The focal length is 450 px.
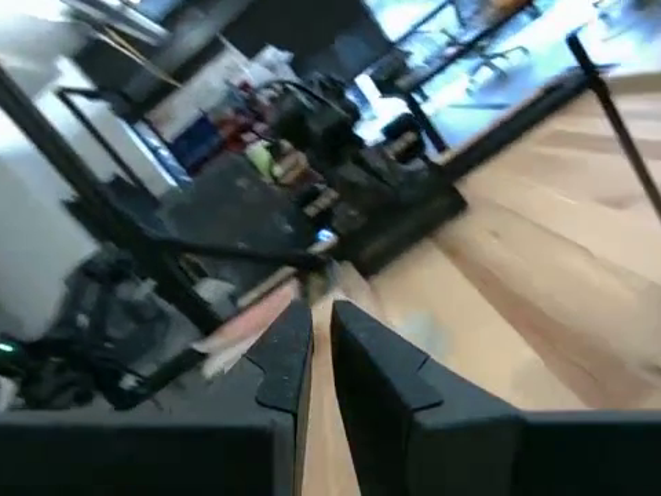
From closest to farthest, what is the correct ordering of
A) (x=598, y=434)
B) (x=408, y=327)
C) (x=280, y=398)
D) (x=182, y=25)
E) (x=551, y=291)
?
(x=598, y=434) → (x=280, y=398) → (x=551, y=291) → (x=408, y=327) → (x=182, y=25)

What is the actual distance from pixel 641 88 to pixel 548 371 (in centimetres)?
43.0

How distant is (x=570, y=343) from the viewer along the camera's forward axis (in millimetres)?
329

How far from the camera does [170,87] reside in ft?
12.439

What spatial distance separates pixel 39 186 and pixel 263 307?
2732 millimetres

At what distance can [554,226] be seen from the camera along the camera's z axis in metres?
0.451

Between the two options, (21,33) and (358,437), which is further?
(21,33)

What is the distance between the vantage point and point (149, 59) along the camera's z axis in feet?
12.208

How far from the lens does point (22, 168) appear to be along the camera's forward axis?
268.0 centimetres

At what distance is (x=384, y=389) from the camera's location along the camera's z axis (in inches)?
2.66

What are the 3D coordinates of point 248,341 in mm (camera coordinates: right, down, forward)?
(-122, 137, 656)

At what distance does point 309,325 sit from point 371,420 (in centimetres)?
2.2

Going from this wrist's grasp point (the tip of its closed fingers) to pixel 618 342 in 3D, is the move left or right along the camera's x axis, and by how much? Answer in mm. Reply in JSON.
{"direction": "right", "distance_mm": 186}

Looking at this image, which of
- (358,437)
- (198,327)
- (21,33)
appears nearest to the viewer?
(358,437)

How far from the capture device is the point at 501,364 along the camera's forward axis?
13.81 inches

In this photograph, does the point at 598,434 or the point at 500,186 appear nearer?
the point at 598,434

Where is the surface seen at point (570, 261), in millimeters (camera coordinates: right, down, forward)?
(201, 11, 397)

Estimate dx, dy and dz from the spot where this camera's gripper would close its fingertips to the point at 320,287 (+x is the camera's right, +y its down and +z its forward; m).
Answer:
(-0.018, 0.041, 0.576)

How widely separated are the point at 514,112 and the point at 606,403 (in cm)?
54.8

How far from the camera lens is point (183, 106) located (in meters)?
3.765

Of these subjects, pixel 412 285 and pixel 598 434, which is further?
pixel 412 285

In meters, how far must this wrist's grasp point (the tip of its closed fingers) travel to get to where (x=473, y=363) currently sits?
0.293

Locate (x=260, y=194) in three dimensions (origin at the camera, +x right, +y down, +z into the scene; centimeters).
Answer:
(-30.6, -23.0, 193.1)

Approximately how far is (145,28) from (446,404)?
4.335 meters

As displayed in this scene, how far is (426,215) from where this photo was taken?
62.2 cm

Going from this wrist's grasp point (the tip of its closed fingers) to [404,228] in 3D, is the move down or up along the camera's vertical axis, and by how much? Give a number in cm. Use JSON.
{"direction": "up", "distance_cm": 4.5}

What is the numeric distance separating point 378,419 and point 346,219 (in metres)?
0.573
